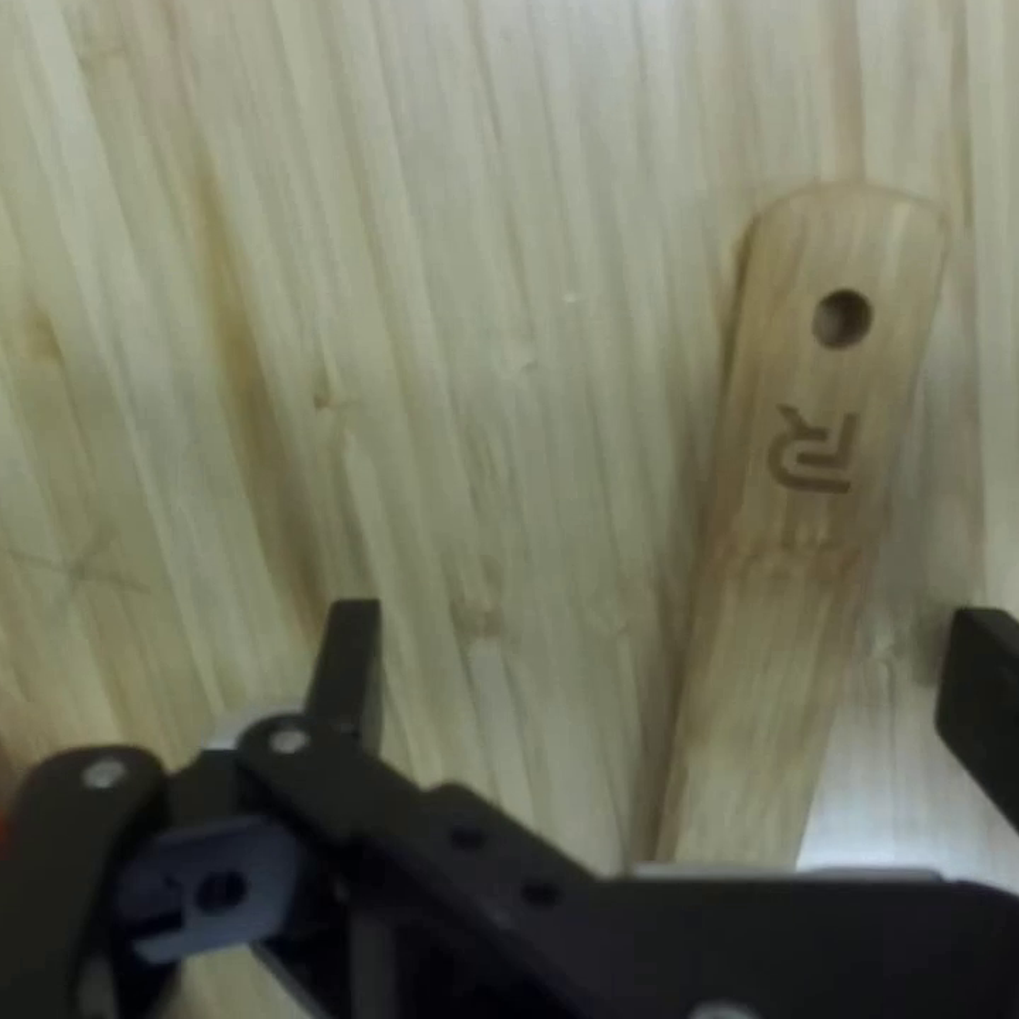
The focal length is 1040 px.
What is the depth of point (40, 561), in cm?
16.4
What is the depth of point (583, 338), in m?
0.148
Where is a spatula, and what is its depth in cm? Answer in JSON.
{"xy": [786, 637], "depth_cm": 15.1}
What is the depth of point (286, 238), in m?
0.146
